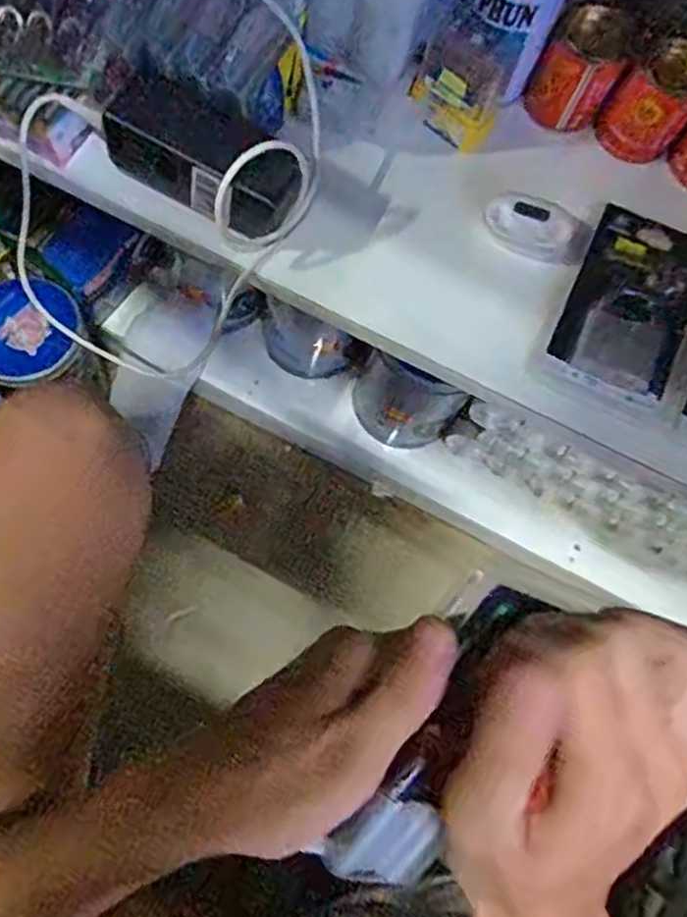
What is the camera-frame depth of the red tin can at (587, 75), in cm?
49.6
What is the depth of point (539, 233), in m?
0.48
